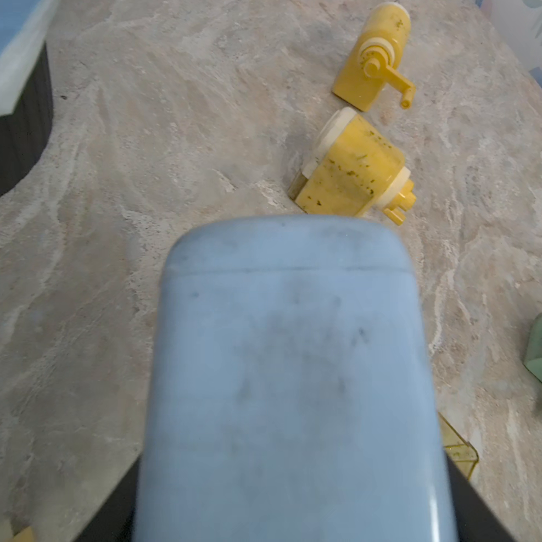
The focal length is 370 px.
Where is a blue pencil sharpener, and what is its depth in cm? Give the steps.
Pixel: (288, 374)
Opposite edges: (151, 381), (432, 381)
Apparent size = 432 - 151 = 281 px
True size ≈ 5.1 cm
Distance from the camera = focal length * true size / apparent size = 370 * 5.1 / 281 = 6.7 cm
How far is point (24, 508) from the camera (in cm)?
18.3
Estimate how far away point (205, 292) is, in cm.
7.1
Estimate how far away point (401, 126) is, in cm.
43.8
